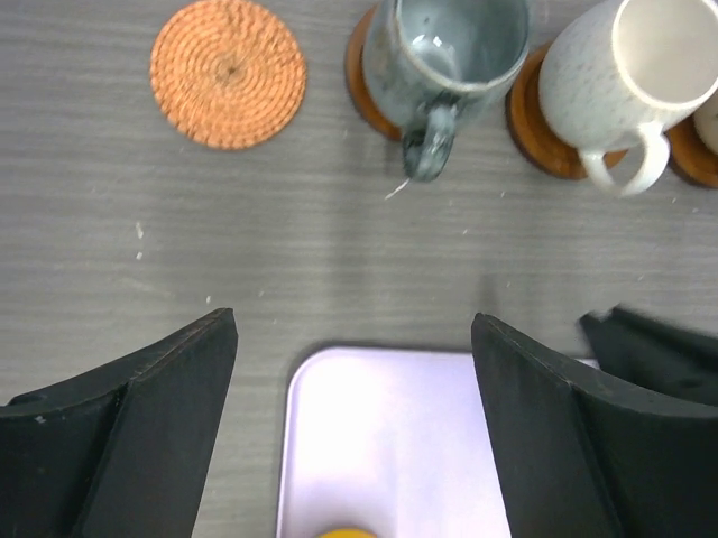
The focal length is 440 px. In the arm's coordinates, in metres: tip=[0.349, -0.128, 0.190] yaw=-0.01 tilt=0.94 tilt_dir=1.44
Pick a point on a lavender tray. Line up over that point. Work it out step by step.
Lavender tray: pixel (393, 432)
Spot straight below the gripper: (316, 305)
Gap right in the image ≈ 0.058 m
Gap up in the image ≈ -0.093 m
Image right, in the arm's axes = (cos(yaw), sin(yaw)) = (cos(-0.01), sin(-0.01)) = (1.000, -0.010)
Image up, in the arm's axes = (-sin(yaw), cos(yaw)) = (0.010, 1.000)
Move = gap right · image right + gap up · image up = 0.058 · (1.000, -0.010) + (-0.093) · (0.010, 1.000) = (0.057, -0.094) m
Target = tip + move = (0.349, -0.128) + (0.057, -0.094) = (0.406, -0.222) m
Length of the move = √(0.057² + (-0.094)²) = 0.110 m
Lined up already (within 0.02 m)? 0.110 ≥ 0.02, so no
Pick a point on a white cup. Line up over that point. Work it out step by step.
White cup: pixel (623, 74)
Spot straight below the gripper: (316, 305)
Gap right in the image ≈ 0.166 m
Gap up in the image ≈ 0.136 m
Image right, in the arm's axes = (cos(yaw), sin(yaw)) = (cos(-0.01), sin(-0.01)) = (1.000, -0.010)
Image up, in the arm's axes = (-sin(yaw), cos(yaw)) = (0.010, 1.000)
Move = gap right · image right + gap up · image up = 0.166 · (1.000, -0.010) + 0.136 · (0.010, 1.000) = (0.167, 0.134) m
Target = tip + move = (0.349, -0.128) + (0.167, 0.134) = (0.516, 0.006) m
Length of the move = √(0.167² + 0.134²) = 0.214 m
Lined up already (within 0.02 m)? 0.214 ≥ 0.02, so no
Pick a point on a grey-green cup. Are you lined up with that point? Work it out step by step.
Grey-green cup: pixel (450, 50)
Spot straight below the gripper: (316, 305)
Gap right in the image ≈ 0.081 m
Gap up in the image ≈ 0.170 m
Image right, in the arm's axes = (cos(yaw), sin(yaw)) = (cos(-0.01), sin(-0.01)) = (1.000, -0.010)
Image up, in the arm's axes = (-sin(yaw), cos(yaw)) = (0.010, 1.000)
Move = gap right · image right + gap up · image up = 0.081 · (1.000, -0.010) + 0.170 · (0.010, 1.000) = (0.083, 0.169) m
Target = tip + move = (0.349, -0.128) + (0.083, 0.169) = (0.432, 0.041) m
Length of the move = √(0.083² + 0.169²) = 0.188 m
Lined up (within 0.02 m)? 0.188 ≥ 0.02, so no
